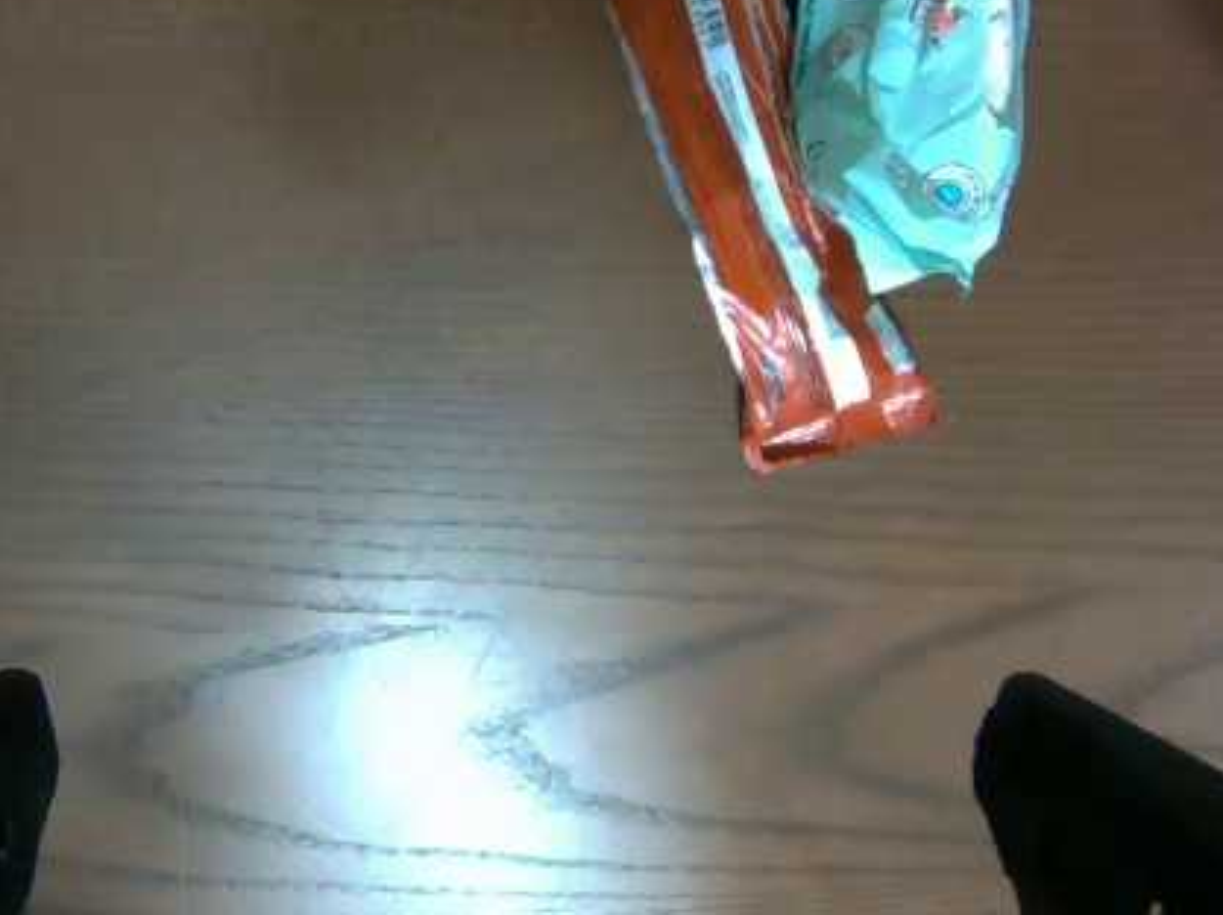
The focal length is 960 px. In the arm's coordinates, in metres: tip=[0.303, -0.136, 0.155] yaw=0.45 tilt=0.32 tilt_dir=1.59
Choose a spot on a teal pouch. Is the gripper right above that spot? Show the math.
Teal pouch: at (913, 65)
Going straight down, the gripper lands at: (425, 411)
Error right in the picture ≈ 0.107 m
Error up in the picture ≈ 0.085 m
Picture right, in the arm's axes = (cos(yaw), sin(yaw)) = (cos(0.45), sin(0.45)) = (0.900, 0.435)
Picture up, in the arm's axes = (-sin(yaw), cos(yaw)) = (-0.435, 0.900)
Move = error right × picture right + error up × picture up = 0.107 × (0.900, 0.435) + 0.085 × (-0.435, 0.900) = (0.059, 0.123) m
Goal = tip + move = (0.303, -0.136) + (0.059, 0.123) = (0.362, -0.013) m
Distance to move = √(0.059² + 0.123²) = 0.136 m
Lined up (within 0.02 m)? 0.136 ≥ 0.02, so no
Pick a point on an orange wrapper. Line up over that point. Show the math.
Orange wrapper: at (740, 186)
Going straight down, the gripper lands at: (425, 411)
Error right in the picture ≈ 0.074 m
Error up in the picture ≈ 0.060 m
Picture right, in the arm's axes = (cos(yaw), sin(yaw)) = (cos(0.45), sin(0.45)) = (0.900, 0.435)
Picture up, in the arm's axes = (-sin(yaw), cos(yaw)) = (-0.435, 0.900)
Move = error right × picture right + error up × picture up = 0.074 × (0.900, 0.435) + 0.060 × (-0.435, 0.900) = (0.040, 0.086) m
Goal = tip + move = (0.303, -0.136) + (0.040, 0.086) = (0.343, -0.050) m
Distance to move = √(0.040² + 0.086²) = 0.095 m
Lined up to begin with (within 0.02 m)? 0.095 ≥ 0.02, so no
